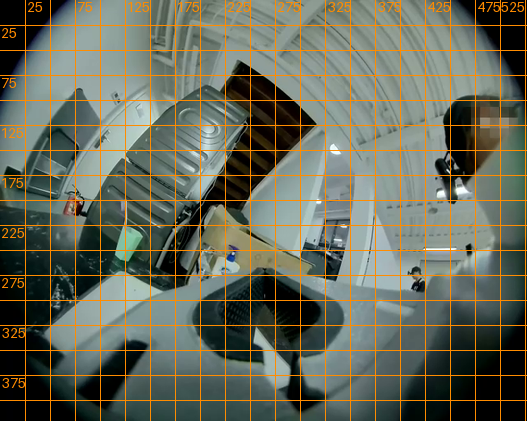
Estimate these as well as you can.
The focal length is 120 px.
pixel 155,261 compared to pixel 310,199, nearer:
pixel 155,261
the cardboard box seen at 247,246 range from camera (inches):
20.0
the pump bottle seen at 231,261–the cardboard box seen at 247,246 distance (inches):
3.6
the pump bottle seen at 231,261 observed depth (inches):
17.6
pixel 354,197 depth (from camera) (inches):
63.3
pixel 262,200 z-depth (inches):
79.6
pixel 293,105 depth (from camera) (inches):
55.2
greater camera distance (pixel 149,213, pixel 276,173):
pixel 276,173
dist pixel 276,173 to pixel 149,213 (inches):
77.7
